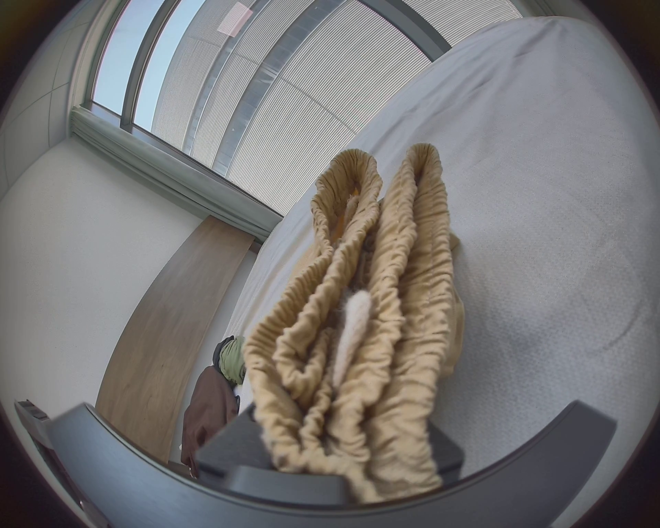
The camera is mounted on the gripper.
Prompt: Let me know the depth of the spot at pixel [195, 253]. I need it in centimeters.
Response: ~94.7 centimeters

Prompt: Give the depth of the spot at pixel [276, 246] relative to the camera. I need it in centimeters.
Response: ~73.5 centimeters

Prompt: Say how far the spot at pixel [477, 351] is from the spot at pixel [183, 328]. I need it in centimeters.
Response: ~106.0 centimeters

